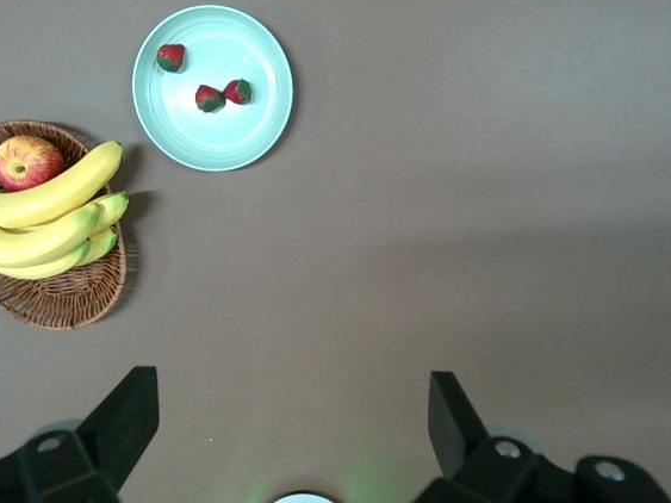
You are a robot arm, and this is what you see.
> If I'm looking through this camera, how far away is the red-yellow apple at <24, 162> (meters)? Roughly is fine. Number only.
0.54
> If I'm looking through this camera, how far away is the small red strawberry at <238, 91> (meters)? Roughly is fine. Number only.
0.56
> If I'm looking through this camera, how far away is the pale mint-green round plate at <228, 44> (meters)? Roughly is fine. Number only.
0.58
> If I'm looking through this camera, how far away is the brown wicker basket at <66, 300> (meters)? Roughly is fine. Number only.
0.64
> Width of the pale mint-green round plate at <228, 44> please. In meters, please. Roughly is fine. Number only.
0.20
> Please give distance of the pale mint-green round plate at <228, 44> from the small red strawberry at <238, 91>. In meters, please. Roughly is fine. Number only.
0.07
